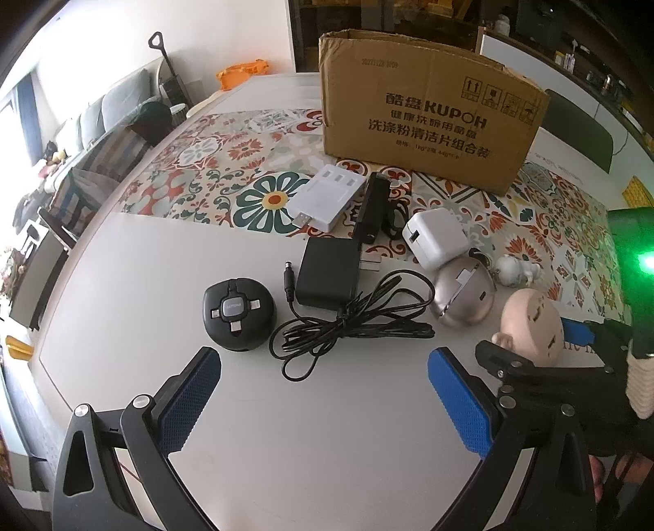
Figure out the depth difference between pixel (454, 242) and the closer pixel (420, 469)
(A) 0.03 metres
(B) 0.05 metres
(B) 0.05 metres
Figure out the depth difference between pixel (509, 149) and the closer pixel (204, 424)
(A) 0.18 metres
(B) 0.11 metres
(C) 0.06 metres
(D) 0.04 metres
(D) 0.04 metres
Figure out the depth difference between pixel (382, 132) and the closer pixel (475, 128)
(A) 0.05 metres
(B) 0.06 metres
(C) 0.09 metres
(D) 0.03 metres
(A) 0.05 metres
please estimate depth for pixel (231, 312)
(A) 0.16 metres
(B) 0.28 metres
(A) 0.16 metres
